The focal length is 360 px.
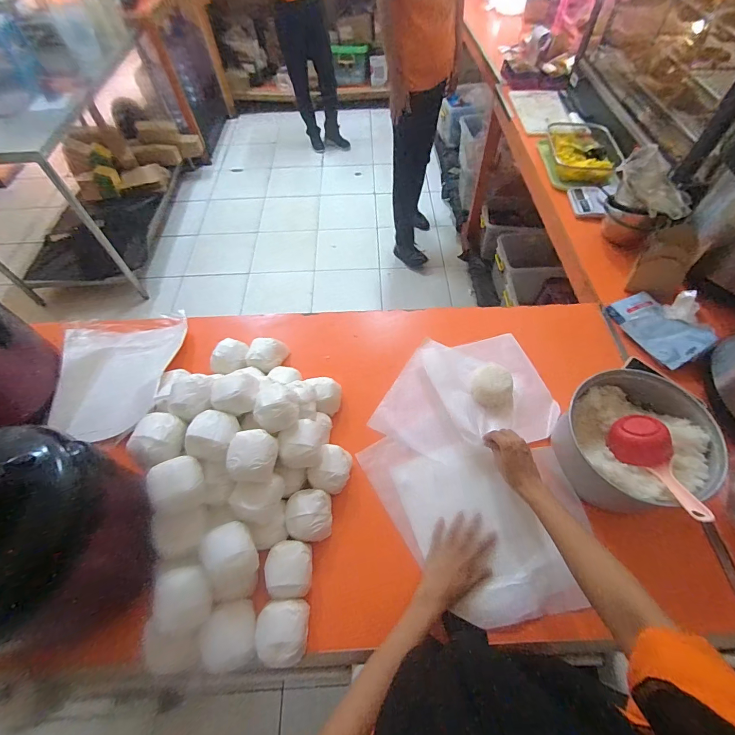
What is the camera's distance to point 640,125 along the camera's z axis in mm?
1178

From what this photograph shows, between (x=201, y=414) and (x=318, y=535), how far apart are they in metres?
0.28

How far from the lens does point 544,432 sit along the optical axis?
0.95 metres

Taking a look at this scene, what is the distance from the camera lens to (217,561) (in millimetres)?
516

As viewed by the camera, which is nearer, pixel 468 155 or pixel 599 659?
pixel 599 659

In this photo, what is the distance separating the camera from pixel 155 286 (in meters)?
2.30

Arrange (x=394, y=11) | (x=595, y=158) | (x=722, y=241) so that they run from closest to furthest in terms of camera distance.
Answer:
(x=722, y=241)
(x=595, y=158)
(x=394, y=11)

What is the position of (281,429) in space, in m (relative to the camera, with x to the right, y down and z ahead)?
(-0.140, 0.104, 0.595)

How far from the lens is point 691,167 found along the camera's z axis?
0.99 meters

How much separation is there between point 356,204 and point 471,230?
854 millimetres

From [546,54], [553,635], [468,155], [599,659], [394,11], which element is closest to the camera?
[599,659]

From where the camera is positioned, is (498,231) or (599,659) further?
(498,231)

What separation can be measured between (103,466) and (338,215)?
2.44 m

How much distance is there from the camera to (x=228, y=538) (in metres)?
0.52

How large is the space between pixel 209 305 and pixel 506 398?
2.13 metres

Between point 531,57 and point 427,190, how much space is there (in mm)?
898

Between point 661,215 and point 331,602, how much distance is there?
114.3 cm

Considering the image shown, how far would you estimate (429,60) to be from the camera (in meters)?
1.76

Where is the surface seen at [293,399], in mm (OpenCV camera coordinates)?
(-119, 55, 589)

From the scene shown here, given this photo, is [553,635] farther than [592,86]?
No

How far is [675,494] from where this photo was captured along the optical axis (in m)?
0.51

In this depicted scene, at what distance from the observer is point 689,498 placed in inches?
19.84

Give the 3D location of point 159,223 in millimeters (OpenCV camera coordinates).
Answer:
(-1316, -902, 2401)
